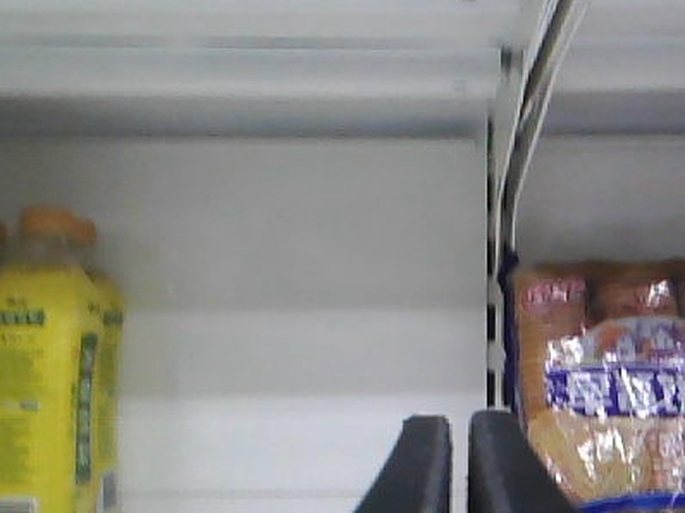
### Relative to where the hand is now, is the bagged snack seen at (661, 393) left or right? Reply in plain English.
Right, I think.

### How much more must the gripper move forward for its fingers to be level with the bagged snack seen at (661, 393)? No need to be exact. Reply in plain English.
The bagged snack seen at (661, 393): 366 mm.

